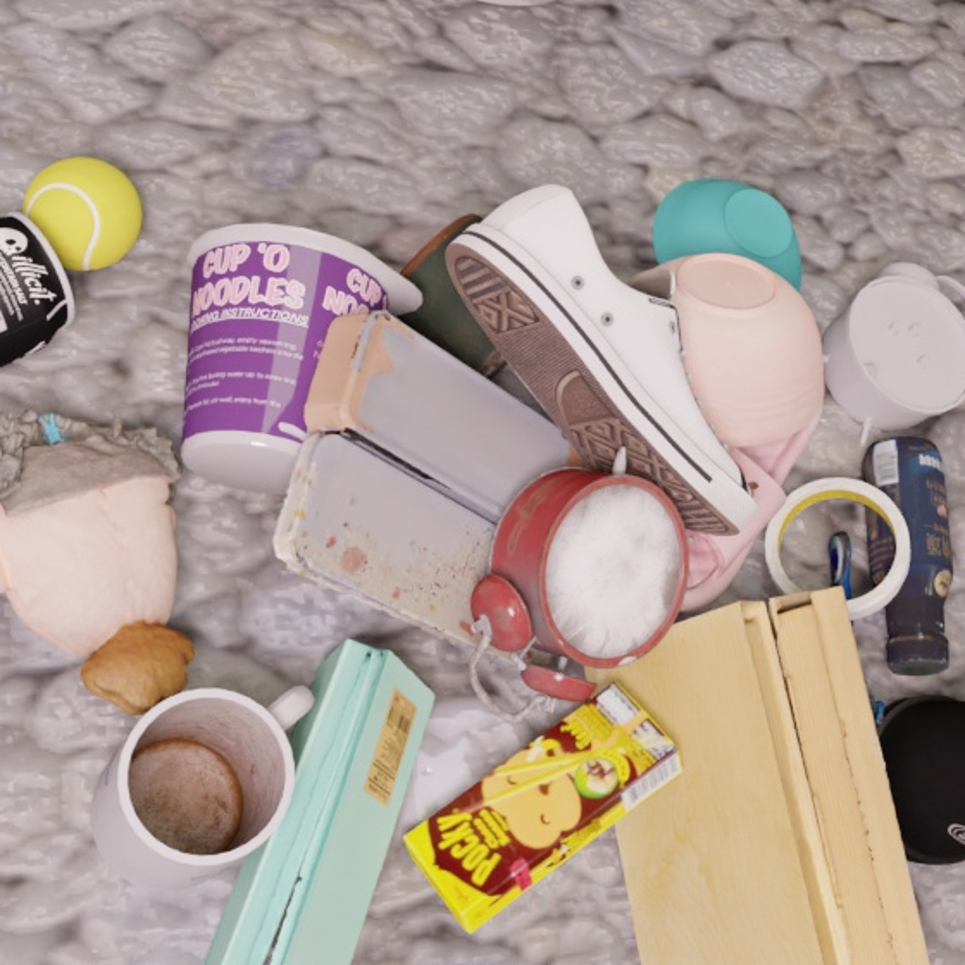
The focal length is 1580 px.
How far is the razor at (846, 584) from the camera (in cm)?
103.6
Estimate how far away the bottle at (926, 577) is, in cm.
106.6
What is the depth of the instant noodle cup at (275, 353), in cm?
89.7
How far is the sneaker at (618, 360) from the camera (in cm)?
93.4
